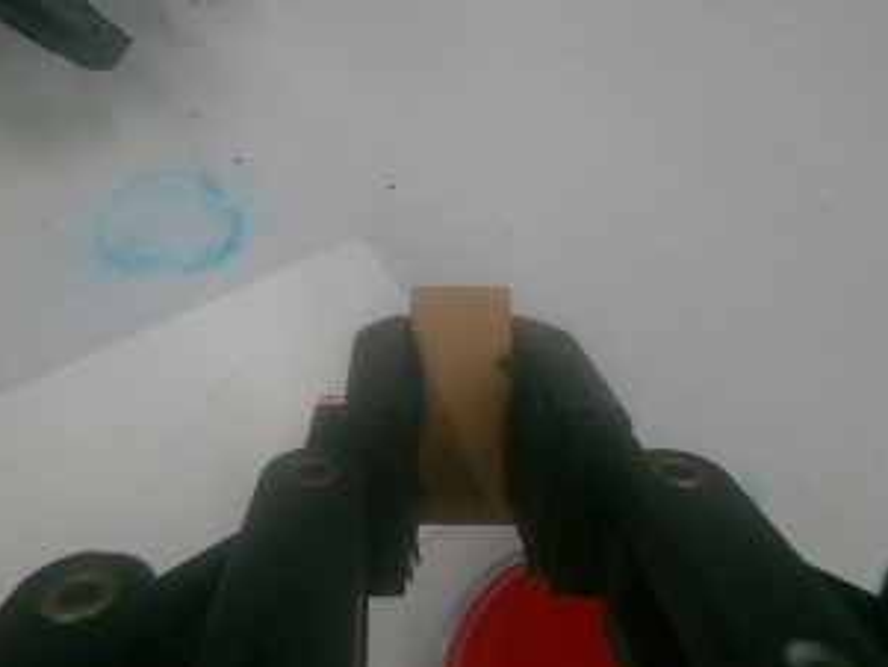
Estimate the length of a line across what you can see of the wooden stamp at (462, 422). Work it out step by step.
Real size ≈ 3.5 cm
Endpoints: (461, 287), (464, 523)
Size in the image = √((464 - 461)² + (523 - 287)²) = 236 px
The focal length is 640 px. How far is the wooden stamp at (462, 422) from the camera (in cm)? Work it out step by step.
Distance = focal length × real size / size in the image = 640 × 3.5 / 236 = 9.5 cm
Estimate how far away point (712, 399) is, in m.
0.21
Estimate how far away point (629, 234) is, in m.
0.24
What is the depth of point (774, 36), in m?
0.31
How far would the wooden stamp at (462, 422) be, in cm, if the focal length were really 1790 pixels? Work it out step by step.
Distance = focal length × real size / size in the image = 1790 × 3.5 / 236 = 26.5 cm
